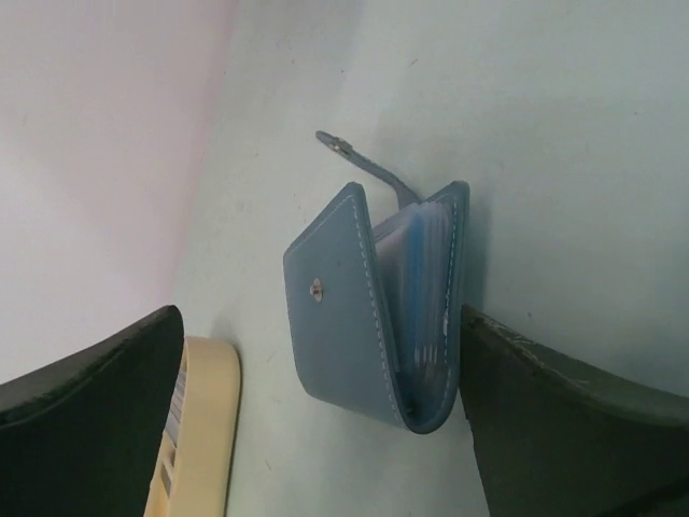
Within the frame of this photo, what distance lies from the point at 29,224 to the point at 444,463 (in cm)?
62.8

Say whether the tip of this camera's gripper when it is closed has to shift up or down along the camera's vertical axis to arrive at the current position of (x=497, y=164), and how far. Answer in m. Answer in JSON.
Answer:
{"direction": "up", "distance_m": 0.051}

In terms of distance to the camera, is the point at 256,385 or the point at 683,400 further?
the point at 256,385

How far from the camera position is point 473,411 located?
13.0cm

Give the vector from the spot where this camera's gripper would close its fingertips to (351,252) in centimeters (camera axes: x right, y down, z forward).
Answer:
(1.1, -2.0, 0.0)

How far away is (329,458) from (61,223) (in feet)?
1.80

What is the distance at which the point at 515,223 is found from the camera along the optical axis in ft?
0.50

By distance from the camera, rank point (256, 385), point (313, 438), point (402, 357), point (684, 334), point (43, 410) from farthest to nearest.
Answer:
point (256, 385), point (313, 438), point (402, 357), point (684, 334), point (43, 410)

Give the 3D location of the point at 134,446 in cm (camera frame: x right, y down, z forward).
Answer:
(-5.0, 4.4, 10.6)

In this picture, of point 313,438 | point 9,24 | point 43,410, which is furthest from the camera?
point 9,24

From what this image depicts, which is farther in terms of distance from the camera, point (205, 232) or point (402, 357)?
point (205, 232)

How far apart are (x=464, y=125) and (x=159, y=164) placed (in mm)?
552

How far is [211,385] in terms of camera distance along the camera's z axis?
330 mm

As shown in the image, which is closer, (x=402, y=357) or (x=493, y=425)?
(x=493, y=425)

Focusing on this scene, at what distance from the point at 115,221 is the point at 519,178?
1.996 ft

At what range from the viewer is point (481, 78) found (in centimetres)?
17.8

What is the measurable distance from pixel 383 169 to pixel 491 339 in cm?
12.6

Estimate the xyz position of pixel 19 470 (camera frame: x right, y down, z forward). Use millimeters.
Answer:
(-49, 32, 66)

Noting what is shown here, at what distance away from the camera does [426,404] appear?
134 millimetres

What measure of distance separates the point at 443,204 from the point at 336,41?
0.20m

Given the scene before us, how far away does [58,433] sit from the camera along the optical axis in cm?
7.6

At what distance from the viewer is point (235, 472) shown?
1.094 feet

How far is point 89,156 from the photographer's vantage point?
595 millimetres

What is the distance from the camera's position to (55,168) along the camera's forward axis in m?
0.58

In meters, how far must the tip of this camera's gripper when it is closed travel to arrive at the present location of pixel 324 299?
0.03

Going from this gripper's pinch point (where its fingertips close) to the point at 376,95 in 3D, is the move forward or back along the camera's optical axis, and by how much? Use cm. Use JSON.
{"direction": "forward", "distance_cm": 9.7}

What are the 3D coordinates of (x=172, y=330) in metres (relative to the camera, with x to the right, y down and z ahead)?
(-0.051, 0.021, 0.134)
